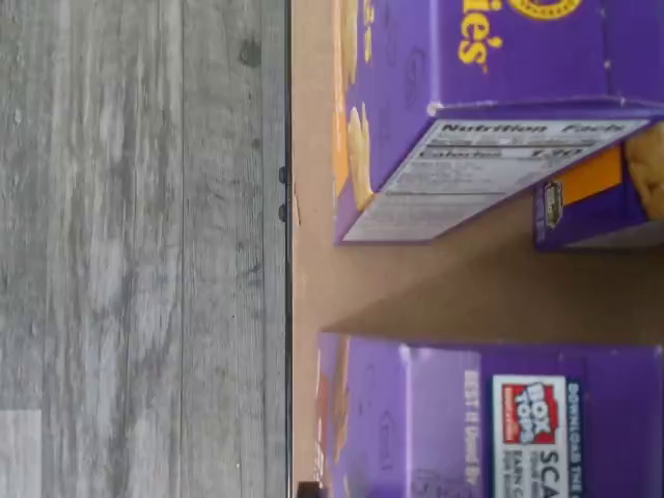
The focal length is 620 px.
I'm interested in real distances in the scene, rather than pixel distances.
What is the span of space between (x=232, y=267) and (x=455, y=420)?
28.1 cm

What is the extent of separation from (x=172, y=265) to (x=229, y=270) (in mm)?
33

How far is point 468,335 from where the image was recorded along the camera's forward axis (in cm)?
31.0

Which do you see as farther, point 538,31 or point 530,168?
point 530,168

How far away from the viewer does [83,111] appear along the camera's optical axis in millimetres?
370

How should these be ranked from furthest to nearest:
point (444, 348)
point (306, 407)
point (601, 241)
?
point (306, 407) > point (601, 241) > point (444, 348)

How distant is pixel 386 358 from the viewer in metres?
0.120

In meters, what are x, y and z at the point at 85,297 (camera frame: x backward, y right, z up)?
(-0.360, -0.146, -0.021)

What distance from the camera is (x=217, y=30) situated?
1.256ft

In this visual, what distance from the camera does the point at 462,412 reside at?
0.341ft

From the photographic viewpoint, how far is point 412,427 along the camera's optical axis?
104mm

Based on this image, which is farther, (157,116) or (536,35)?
(157,116)

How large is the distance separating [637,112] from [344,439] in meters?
0.108

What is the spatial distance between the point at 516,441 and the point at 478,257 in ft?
0.708

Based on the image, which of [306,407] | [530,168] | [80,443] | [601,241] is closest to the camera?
[530,168]

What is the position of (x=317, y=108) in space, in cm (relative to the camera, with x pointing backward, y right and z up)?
(-31.6, -1.2, 7.7)

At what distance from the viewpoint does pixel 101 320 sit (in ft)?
1.181

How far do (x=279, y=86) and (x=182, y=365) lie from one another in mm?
177

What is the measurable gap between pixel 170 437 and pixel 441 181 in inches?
10.21

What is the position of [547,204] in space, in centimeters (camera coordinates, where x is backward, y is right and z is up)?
(-29.8, 9.8, 2.6)

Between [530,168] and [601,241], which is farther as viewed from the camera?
[601,241]

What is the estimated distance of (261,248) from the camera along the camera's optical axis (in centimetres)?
37.4

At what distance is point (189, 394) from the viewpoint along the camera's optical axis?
0.362m
